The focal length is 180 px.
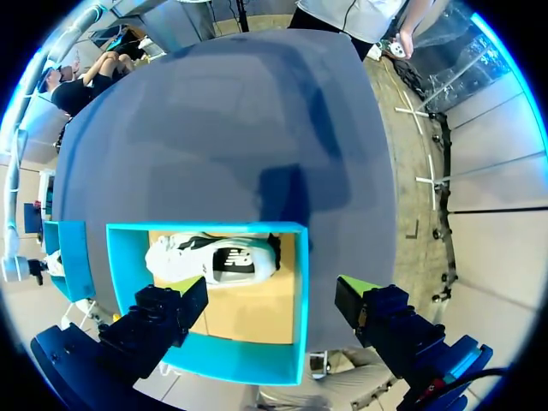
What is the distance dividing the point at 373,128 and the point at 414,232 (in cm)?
117.4

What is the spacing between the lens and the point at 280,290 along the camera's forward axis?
1.155ft

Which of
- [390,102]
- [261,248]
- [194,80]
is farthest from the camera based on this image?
[390,102]

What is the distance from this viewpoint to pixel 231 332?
353 millimetres

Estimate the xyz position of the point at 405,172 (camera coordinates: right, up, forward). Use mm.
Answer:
(1015, 282, 1092)

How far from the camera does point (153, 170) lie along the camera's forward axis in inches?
15.26

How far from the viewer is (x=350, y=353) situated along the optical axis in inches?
32.51

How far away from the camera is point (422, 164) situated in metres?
1.077

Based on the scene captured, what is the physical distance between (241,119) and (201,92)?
0.161 meters

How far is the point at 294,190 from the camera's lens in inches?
14.31

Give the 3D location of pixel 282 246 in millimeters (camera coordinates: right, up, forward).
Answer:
(21, -73, 356)

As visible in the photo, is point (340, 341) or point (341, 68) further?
point (341, 68)

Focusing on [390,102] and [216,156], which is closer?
[216,156]

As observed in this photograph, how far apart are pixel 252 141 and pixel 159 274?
344 millimetres

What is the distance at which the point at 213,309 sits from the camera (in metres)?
0.359

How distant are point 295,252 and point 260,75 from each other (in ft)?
1.450

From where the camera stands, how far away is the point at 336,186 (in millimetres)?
359

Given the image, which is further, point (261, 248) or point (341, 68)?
point (341, 68)

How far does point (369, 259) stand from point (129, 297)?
1.782 ft

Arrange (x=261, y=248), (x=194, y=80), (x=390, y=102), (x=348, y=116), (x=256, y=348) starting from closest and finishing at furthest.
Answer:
(x=261, y=248) → (x=256, y=348) → (x=348, y=116) → (x=194, y=80) → (x=390, y=102)

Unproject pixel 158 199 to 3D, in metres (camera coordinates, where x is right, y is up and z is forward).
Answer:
(-0.280, 0.025, 0.383)

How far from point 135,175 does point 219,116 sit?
0.932ft

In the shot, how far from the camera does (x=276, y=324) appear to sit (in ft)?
1.142
